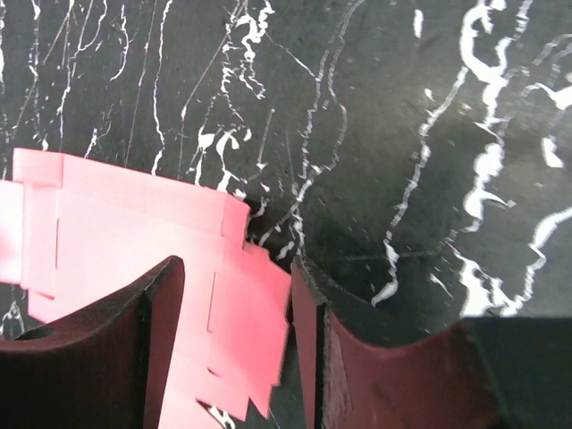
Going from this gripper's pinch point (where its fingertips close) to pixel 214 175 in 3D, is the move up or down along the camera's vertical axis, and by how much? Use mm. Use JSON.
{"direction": "up", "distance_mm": 39}

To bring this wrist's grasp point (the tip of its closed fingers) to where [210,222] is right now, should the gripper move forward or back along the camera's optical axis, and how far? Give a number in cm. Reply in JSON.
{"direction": "forward", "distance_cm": 5.4}

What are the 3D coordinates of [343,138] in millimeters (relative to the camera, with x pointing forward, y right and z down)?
(172, 25, -33)

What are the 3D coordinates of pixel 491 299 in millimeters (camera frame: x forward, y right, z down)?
(161, 82, 34)

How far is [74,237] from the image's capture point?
9.44 inches

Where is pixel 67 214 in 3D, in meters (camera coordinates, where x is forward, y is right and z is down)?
(0.239, -0.142, 0.000)

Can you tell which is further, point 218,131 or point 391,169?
point 218,131

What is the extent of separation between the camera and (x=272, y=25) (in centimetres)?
17.7

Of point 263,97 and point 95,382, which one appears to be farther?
point 263,97

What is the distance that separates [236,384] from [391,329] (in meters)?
0.157

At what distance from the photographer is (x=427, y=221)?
16.5 centimetres

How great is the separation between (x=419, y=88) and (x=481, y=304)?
0.090m

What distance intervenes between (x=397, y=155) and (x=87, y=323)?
133 millimetres

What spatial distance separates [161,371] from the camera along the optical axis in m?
0.109

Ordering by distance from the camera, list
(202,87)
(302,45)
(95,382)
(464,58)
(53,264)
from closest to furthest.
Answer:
(95,382) < (464,58) < (302,45) < (202,87) < (53,264)

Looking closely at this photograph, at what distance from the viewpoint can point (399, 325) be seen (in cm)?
8.1

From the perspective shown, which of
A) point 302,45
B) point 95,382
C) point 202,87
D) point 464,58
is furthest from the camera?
point 202,87

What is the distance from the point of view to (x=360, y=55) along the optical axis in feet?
0.542

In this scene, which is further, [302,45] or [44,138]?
[44,138]

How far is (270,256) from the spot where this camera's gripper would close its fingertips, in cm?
4.6

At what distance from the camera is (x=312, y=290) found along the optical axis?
4.08 inches

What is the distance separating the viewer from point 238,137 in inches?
7.50

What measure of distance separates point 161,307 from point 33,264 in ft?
0.665

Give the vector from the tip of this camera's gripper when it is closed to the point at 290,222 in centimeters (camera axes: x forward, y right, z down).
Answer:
(3.9, 2.1, -1.6)

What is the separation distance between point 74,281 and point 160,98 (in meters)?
0.135

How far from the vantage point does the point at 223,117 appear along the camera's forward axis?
0.630 feet

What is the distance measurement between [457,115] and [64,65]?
0.718 ft
